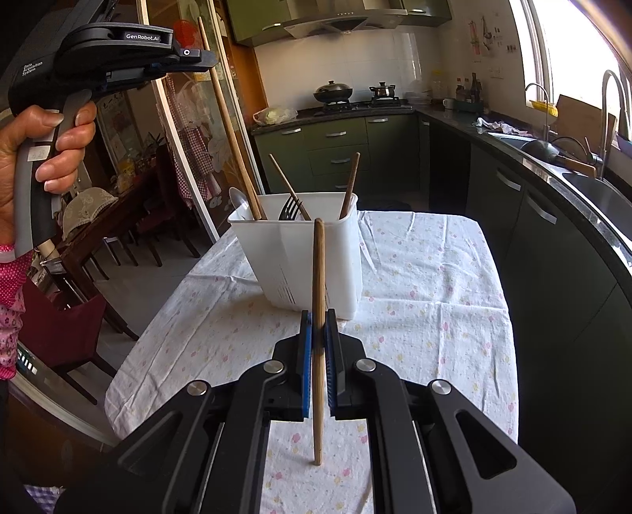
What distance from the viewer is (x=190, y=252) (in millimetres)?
1893

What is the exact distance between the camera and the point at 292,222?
235 mm

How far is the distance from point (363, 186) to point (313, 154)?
48.3 centimetres

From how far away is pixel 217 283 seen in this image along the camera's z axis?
1.434 feet

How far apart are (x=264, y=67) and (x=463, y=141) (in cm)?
195.0

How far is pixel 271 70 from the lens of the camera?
175.6cm

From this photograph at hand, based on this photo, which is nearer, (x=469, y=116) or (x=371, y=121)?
(x=469, y=116)

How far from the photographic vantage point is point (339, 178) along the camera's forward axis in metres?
1.890

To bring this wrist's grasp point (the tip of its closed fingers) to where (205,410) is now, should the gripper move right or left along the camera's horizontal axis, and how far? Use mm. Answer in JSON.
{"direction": "left", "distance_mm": 34}

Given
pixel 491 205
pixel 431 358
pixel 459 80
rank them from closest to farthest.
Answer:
pixel 431 358, pixel 491 205, pixel 459 80

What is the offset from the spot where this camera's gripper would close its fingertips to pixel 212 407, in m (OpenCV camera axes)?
(-0.034, 0.010, -0.066)

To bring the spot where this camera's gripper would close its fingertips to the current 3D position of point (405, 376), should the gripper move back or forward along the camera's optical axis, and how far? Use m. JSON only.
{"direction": "forward", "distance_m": 0.113}

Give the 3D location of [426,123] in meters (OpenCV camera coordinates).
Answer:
(0.730, -0.890, 1.267)

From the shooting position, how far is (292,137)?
1.699m

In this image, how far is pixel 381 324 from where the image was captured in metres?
0.300

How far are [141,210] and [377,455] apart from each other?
293.5 centimetres

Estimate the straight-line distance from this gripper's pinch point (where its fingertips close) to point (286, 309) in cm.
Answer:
23.4

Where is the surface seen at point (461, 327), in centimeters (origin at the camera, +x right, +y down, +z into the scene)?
(19.3, 8.7, 26.9)

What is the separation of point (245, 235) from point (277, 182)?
6.016ft

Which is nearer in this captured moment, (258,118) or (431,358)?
(431,358)

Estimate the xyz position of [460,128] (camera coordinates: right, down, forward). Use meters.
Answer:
(0.642, -0.578, 0.805)

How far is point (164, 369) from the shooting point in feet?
0.988

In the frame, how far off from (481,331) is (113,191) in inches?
98.77

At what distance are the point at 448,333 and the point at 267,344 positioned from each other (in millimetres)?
241

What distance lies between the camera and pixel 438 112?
4.116 ft

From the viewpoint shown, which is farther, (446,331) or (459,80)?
(459,80)

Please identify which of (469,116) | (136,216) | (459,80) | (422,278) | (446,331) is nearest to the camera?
(446,331)
